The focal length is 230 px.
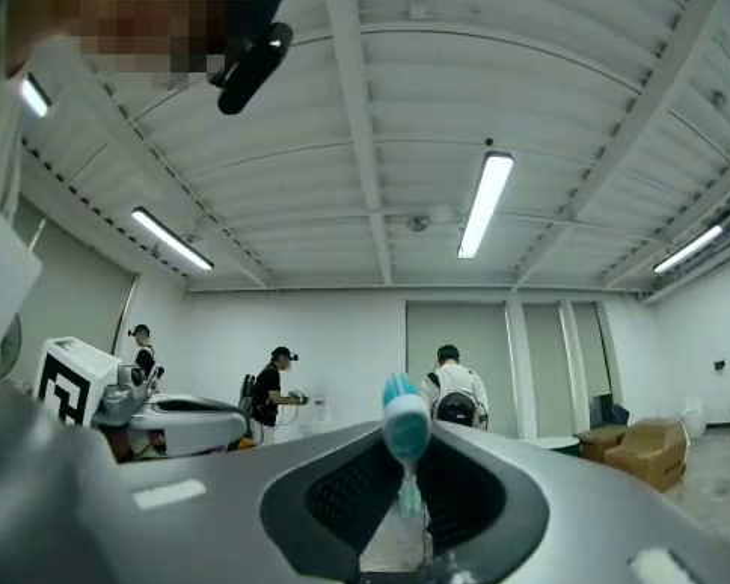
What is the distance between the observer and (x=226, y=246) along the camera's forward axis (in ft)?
8.865

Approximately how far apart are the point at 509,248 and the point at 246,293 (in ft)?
13.321

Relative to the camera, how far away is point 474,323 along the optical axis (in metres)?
3.057

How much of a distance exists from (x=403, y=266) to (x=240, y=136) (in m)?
2.339

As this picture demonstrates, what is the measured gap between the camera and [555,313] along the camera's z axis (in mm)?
2827

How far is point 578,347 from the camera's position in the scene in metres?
2.395

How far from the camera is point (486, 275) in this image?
2957 mm

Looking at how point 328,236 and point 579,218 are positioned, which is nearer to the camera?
point 579,218

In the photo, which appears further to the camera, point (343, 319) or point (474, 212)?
point (343, 319)

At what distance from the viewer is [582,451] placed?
1.507 metres

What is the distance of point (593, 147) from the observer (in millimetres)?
1053

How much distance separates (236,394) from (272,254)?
2.130 metres

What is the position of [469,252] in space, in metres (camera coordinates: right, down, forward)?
(1.016, -0.402, 2.077)

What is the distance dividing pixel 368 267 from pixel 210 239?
2.019 metres

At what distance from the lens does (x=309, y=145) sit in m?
1.594

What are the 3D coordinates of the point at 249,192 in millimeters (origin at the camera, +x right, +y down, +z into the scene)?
(-1113, -941, 2061)

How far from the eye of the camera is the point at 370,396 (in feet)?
9.121

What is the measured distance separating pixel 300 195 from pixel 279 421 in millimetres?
2690

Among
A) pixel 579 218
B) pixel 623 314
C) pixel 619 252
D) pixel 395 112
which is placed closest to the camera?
pixel 395 112

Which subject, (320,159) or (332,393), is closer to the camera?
(320,159)

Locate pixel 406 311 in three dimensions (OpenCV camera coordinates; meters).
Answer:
(0.600, 0.285, 3.277)

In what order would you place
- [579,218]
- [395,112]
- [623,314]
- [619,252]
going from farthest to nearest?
[623,314]
[619,252]
[579,218]
[395,112]

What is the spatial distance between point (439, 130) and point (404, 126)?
240 millimetres
